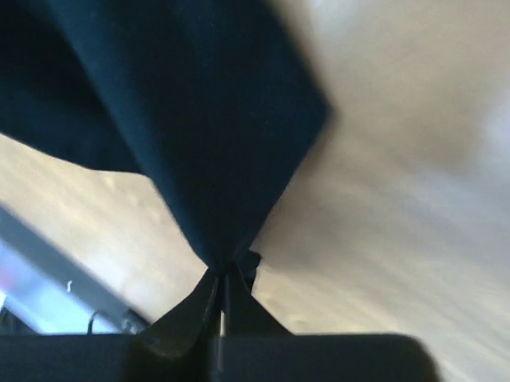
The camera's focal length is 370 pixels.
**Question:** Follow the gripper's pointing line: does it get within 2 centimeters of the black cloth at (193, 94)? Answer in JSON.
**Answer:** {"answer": false}

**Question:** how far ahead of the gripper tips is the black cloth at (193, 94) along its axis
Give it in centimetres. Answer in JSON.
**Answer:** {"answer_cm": 5.0}

